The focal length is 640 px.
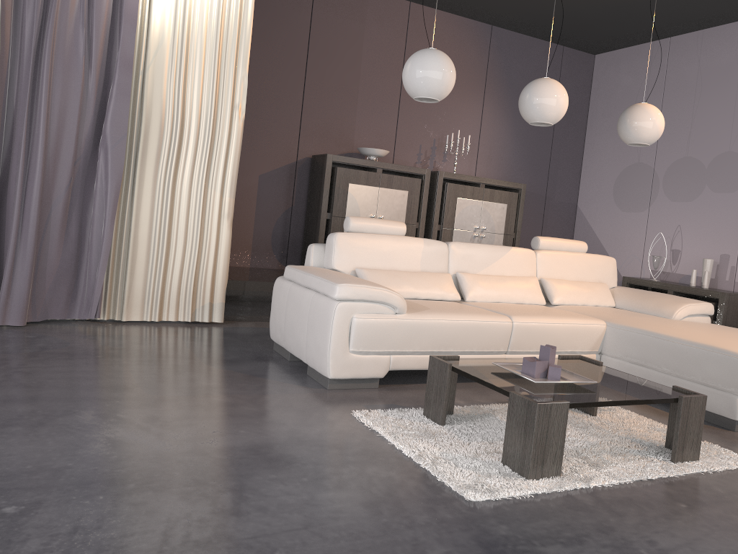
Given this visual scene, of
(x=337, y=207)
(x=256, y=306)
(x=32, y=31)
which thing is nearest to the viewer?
(x=32, y=31)

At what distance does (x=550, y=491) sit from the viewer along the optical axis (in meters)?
2.13

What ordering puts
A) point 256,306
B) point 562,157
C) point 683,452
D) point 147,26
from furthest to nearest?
point 562,157 → point 256,306 → point 147,26 → point 683,452

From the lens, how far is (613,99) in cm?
707

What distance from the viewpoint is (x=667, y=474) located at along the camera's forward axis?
7.92 feet

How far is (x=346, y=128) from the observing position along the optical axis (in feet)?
19.9

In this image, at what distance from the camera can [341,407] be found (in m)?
2.86

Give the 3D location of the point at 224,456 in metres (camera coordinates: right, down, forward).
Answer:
(-0.49, 0.72, 2.16)

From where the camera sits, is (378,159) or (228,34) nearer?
(228,34)

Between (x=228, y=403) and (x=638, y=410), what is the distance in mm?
2127

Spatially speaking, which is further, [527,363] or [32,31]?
[32,31]

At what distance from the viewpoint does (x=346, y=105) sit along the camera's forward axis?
6030mm

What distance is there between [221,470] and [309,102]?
432 cm

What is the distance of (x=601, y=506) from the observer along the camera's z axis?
82.3 inches

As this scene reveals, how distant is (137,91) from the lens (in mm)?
4111

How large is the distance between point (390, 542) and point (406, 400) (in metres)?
1.38

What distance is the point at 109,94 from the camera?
13.1 ft

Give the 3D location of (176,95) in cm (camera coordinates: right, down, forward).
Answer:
(-127, -99, 423)

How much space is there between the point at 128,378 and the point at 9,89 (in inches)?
77.3

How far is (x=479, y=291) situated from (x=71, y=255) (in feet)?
8.39

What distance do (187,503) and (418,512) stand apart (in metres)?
0.67

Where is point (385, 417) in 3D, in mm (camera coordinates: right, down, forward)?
(73, 740, 2751)

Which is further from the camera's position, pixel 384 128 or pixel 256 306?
pixel 384 128
